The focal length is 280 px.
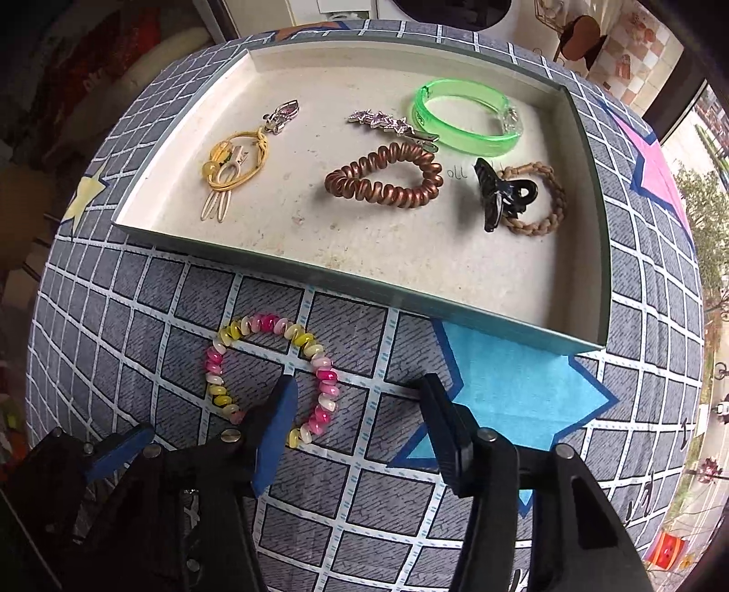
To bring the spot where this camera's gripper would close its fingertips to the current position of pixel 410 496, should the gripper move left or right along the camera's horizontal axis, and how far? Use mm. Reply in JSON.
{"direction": "right", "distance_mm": 25}

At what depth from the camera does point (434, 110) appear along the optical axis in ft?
0.505

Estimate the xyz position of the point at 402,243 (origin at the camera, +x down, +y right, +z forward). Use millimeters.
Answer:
(-33, 23, 136)

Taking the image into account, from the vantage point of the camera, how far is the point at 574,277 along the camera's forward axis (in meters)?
0.118

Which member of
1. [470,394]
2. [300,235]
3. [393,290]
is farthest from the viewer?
[300,235]

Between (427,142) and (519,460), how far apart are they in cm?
16.1

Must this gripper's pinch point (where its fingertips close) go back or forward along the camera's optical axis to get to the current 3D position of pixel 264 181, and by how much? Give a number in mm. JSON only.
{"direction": "forward", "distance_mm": 25}

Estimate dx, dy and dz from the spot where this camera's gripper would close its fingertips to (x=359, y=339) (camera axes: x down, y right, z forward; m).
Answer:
(-0.023, 0.000, 0.003)

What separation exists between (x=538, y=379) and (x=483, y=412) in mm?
34

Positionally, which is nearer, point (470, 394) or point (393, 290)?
point (393, 290)

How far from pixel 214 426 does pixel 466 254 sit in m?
0.161

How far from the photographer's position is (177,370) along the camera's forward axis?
139 mm

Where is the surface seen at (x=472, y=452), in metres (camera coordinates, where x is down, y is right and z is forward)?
(0.043, 0.035, 0.072)

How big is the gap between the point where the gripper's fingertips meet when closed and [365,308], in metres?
0.039

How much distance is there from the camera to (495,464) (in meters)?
0.062

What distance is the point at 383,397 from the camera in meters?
0.126

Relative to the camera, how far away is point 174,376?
13.9cm

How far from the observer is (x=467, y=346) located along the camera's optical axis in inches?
4.96

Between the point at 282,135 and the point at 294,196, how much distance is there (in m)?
0.060

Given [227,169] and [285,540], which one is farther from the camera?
[227,169]

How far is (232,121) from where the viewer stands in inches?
6.91

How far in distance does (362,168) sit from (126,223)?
0.538 feet

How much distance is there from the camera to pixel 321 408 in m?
0.122

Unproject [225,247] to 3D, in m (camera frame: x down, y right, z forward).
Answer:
(-0.027, -0.056, 0.109)

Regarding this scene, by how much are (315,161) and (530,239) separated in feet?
0.435

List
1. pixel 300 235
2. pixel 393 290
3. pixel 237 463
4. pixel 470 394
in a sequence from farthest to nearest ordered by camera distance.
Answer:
pixel 300 235
pixel 470 394
pixel 393 290
pixel 237 463

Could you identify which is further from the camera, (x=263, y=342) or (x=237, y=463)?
(x=263, y=342)
